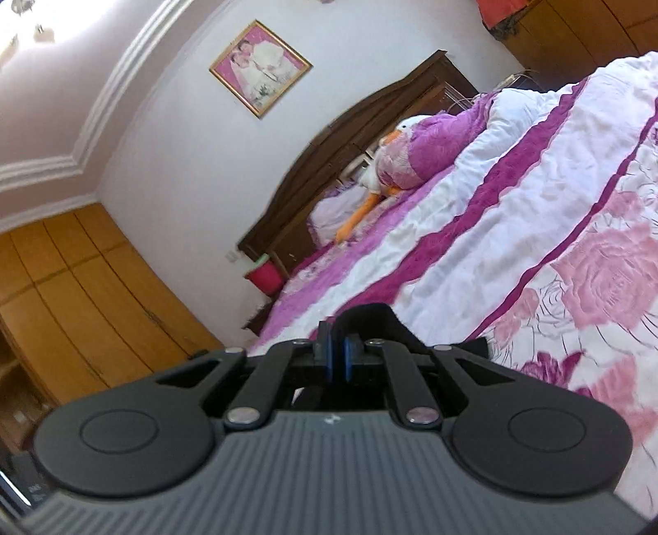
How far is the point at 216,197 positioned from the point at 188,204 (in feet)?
0.995

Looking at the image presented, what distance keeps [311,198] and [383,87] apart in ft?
3.166

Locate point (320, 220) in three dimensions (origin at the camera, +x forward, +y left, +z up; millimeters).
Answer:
(2060, 88, 231)

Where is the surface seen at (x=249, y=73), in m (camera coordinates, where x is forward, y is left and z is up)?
(2.007, 0.659, 1.408)

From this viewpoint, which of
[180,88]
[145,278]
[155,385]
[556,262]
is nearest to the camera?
[155,385]

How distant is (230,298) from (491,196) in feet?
8.234

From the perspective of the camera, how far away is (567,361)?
170 mm

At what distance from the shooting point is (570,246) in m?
0.243

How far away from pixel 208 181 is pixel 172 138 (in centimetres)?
54.0

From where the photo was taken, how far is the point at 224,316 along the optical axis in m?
2.683

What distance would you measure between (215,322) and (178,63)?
2405 mm

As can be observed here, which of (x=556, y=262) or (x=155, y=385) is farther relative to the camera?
(x=556, y=262)

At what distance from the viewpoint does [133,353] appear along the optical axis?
1912 mm

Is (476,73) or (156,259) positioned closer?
(476,73)

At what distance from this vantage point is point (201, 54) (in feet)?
6.492

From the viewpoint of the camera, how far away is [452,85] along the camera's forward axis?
1.791 meters

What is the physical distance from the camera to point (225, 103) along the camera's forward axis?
210.5 cm

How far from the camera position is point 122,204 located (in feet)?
8.217

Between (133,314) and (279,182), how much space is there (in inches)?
65.08

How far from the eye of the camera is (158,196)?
2427mm

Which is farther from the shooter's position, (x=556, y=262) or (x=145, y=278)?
(x=145, y=278)

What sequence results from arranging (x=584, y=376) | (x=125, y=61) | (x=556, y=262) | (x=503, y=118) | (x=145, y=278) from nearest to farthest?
(x=584, y=376), (x=556, y=262), (x=503, y=118), (x=125, y=61), (x=145, y=278)

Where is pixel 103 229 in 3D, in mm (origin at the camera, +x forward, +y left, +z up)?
(2394, 2276, 248)
